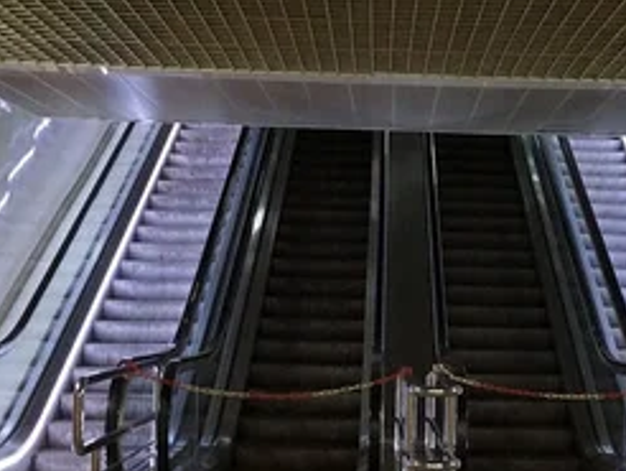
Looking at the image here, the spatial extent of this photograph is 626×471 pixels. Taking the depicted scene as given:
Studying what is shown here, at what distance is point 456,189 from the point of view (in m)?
11.7

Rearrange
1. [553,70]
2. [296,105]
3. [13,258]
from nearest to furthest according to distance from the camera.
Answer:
1. [553,70]
2. [296,105]
3. [13,258]

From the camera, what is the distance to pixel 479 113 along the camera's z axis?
283 inches

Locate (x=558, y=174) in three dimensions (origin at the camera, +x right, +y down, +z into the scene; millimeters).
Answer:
(2736, -679, 10848)

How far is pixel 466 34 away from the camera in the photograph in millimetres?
5339

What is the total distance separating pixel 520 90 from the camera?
255 inches

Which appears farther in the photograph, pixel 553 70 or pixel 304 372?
pixel 304 372

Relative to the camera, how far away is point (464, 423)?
681cm

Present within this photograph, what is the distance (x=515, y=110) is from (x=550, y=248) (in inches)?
110

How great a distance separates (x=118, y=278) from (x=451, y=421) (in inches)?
215

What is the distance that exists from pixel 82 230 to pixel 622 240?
5.45 m

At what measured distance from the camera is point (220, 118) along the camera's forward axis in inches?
306

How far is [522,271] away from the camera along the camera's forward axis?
977 centimetres

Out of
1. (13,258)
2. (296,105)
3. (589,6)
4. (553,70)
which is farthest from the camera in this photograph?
(13,258)

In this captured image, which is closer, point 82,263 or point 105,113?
point 105,113

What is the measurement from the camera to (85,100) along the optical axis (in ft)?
24.1

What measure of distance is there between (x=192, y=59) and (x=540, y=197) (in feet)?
17.4

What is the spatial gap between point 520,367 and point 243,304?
248 cm

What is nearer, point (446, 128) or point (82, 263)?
point (446, 128)

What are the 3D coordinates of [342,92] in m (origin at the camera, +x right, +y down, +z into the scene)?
(0.21, -0.94, 6.72)

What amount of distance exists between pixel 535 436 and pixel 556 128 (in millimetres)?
2415

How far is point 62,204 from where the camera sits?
9.59 metres

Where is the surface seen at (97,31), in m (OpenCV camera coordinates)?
(-1.15, -1.09, 5.66)
